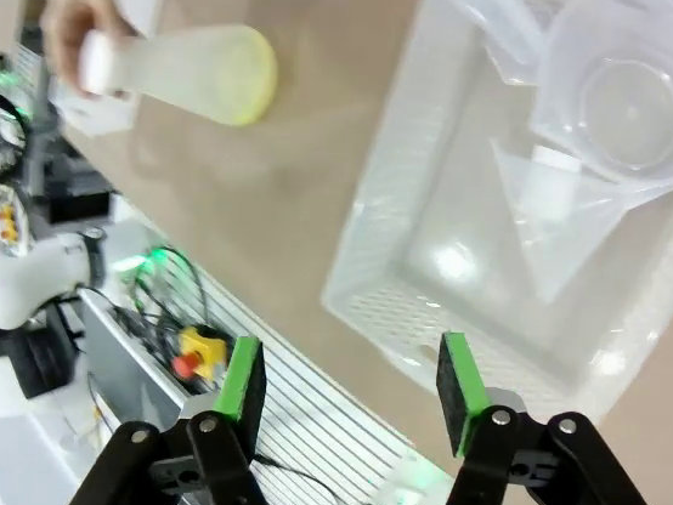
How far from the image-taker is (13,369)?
6.803 ft

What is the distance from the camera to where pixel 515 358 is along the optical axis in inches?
12.90

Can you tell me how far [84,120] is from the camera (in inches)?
22.84

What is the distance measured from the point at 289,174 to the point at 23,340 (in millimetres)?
2621

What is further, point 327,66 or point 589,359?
point 327,66

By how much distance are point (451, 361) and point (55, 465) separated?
133.9 centimetres

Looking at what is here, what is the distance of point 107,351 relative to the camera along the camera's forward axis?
3.384 ft

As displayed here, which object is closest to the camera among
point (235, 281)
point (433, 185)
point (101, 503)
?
point (101, 503)

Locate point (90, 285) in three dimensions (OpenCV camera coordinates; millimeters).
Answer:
(-499, 69, 799)

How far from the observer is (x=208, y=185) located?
0.516 m

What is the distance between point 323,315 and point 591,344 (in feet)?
0.837

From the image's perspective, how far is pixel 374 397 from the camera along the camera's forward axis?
42.2cm

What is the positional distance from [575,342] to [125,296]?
33.24 inches

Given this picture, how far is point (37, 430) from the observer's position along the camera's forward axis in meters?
1.076

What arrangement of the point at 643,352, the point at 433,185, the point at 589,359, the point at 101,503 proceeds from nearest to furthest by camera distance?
the point at 101,503
the point at 643,352
the point at 589,359
the point at 433,185

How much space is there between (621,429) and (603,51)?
28.4 centimetres

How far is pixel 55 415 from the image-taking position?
1.176 meters

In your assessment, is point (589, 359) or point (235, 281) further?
point (235, 281)

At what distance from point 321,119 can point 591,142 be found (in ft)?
0.780

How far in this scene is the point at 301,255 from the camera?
446 mm

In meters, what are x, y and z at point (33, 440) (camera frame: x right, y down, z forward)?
(-0.925, 0.578, 1.034)

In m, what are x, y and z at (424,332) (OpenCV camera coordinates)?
(0.068, 0.062, 0.333)

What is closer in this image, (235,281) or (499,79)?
(499,79)
